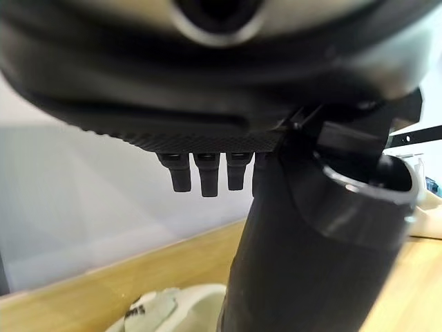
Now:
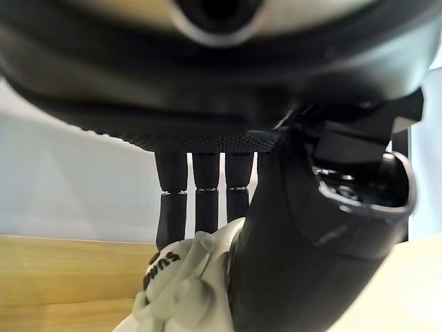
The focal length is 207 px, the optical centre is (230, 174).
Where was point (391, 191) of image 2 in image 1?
on the gripper
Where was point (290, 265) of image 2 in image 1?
on the gripper
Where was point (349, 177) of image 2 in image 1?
moved
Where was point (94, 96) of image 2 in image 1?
on the gripper
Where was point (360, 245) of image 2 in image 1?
on the gripper
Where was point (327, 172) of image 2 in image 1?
moved
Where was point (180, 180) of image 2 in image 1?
moved
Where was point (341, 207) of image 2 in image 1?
moved
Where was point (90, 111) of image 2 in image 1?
on the gripper
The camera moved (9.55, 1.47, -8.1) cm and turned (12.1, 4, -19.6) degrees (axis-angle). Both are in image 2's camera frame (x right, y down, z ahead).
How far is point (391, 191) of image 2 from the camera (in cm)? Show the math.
In image 1: it moves with the camera, so can't triangulate
Depth ≈ 5.8 cm
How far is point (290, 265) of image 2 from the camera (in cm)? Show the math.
In image 1: it moves with the camera, so can't triangulate
Depth ≈ 6.6 cm
